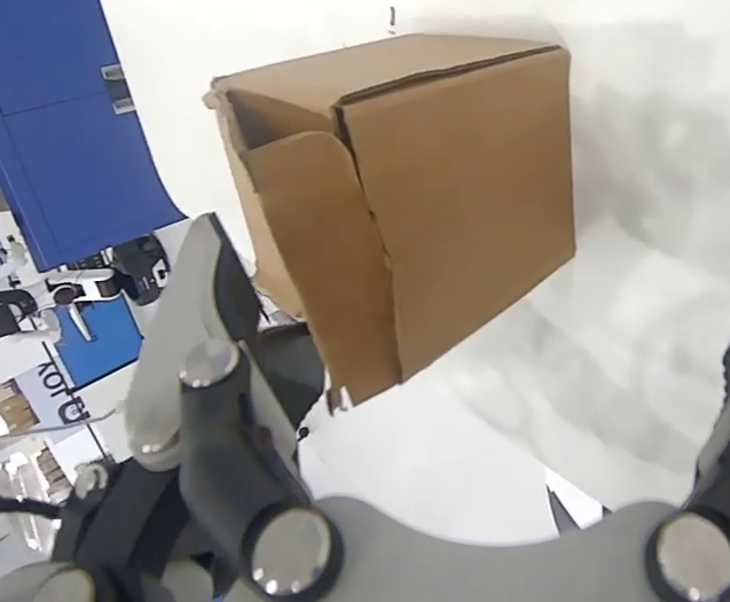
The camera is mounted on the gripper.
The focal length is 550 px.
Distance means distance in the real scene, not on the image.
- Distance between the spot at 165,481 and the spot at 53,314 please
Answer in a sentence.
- A string stretched from the spot at 165,481 to the spot at 53,314 would measure 4688 millimeters.
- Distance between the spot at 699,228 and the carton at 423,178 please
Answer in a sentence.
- A string stretched from the spot at 699,228 to the carton at 423,178 would measure 81 millimeters.
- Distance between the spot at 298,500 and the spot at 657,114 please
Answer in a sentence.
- A string stretched from the spot at 298,500 to the spot at 657,114 would measure 130 millimeters.
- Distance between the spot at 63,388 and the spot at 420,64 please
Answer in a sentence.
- A string stretched from the spot at 63,388 to the spot at 420,64 would measure 4672 millimeters.
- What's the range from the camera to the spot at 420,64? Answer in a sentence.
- In this image, the depth of the spot at 420,64 is roughly 143 millimeters.
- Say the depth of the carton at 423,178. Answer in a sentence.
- The distance from the camera to the carton at 423,178 is 139 millimeters.
